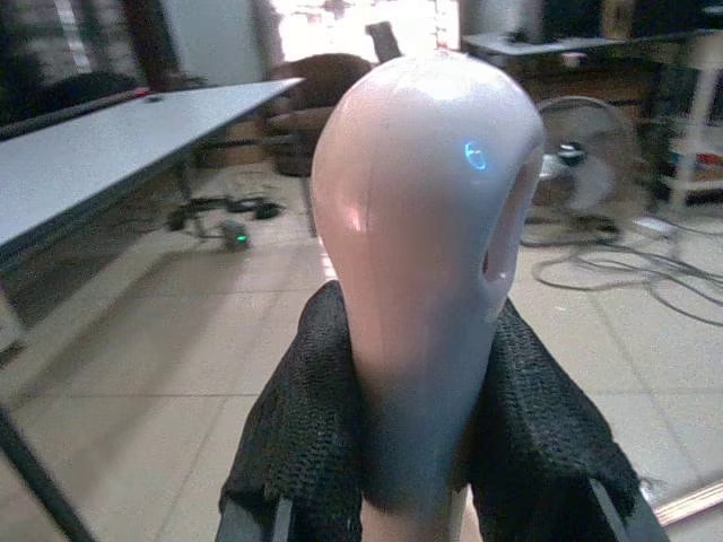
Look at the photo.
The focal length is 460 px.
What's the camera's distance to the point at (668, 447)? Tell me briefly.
Depth: 0.923 meters.

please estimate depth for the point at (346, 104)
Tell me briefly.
That's 0.072 meters.

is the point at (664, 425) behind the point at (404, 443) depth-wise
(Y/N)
Y.

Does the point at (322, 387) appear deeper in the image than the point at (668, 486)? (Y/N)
N.

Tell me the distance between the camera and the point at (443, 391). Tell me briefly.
Estimated at 0.064 meters.

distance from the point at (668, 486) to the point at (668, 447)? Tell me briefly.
Roughly 0.092 meters in a straight line.

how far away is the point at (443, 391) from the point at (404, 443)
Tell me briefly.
~0.011 meters

